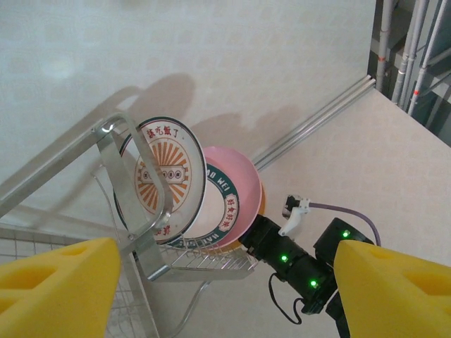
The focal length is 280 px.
1. what sideways move puts the gripper in line with the pink plate at pixel 230,161 (millimeters)? No need to be exact.
Right: 3 millimeters
2. In gripper-forward terms, how far away is the pink plate at pixel 230,161 from the tips (millimeters)? No need to be exact.
Approximately 398 millimeters
